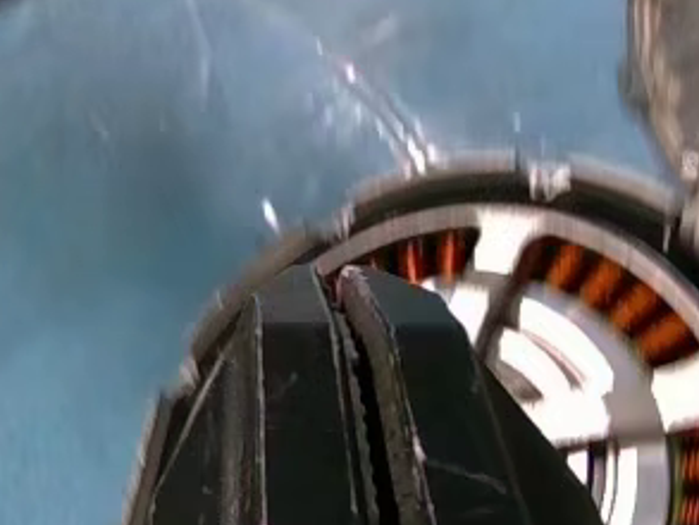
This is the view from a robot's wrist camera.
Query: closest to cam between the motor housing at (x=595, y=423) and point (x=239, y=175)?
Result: The motor housing at (x=595, y=423).
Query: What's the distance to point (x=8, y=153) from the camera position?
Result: 10.4 in.
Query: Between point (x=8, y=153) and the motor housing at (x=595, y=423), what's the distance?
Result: 8.0 in.
